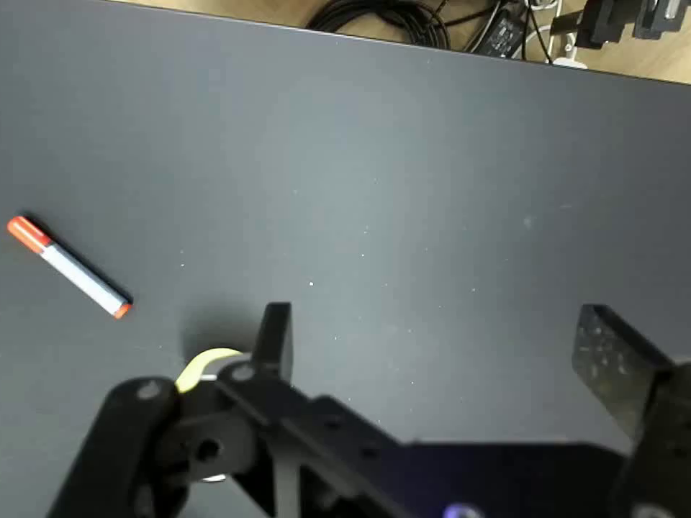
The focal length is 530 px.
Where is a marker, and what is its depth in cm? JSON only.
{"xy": [70, 268], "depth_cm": 49.1}
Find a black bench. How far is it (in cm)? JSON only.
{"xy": [414, 179], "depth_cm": 43.8}
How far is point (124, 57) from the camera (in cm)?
42.4
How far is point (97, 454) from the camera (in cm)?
9.0
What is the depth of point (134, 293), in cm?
51.0
